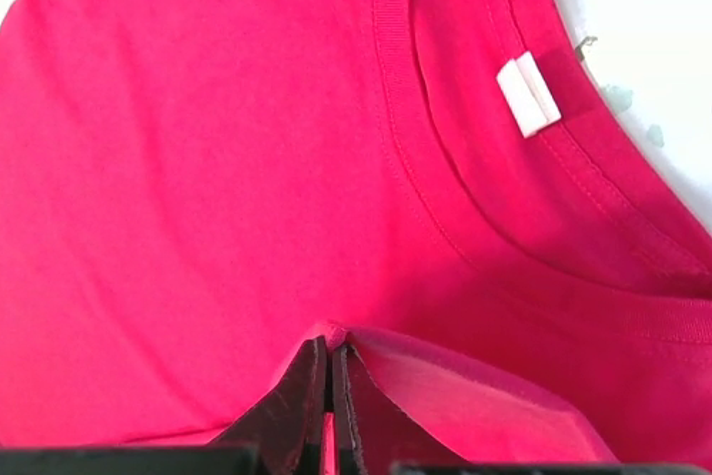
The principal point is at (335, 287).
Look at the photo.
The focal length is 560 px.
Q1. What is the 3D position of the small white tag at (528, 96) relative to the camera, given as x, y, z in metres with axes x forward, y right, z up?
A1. (0.197, 0.068, 0.067)

